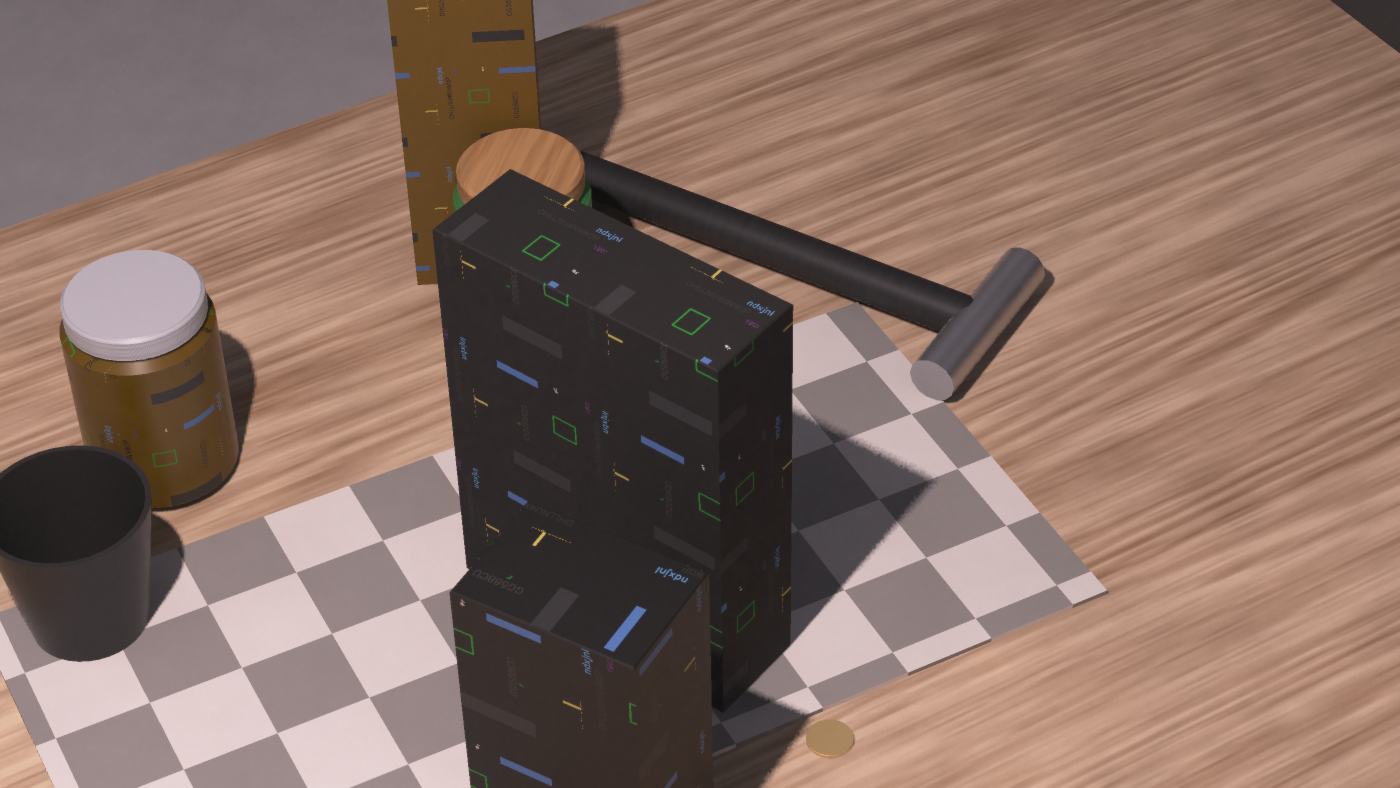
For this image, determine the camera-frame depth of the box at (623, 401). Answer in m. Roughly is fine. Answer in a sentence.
The z-distance from the camera to the box at (623, 401) is 1.3 meters.
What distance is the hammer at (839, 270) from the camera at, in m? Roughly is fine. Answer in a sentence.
The distance from the camera to the hammer at (839, 270) comes out to 1.6 meters.
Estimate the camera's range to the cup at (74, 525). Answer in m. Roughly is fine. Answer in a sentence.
The cup at (74, 525) lies at roughly 1.5 meters from the camera.
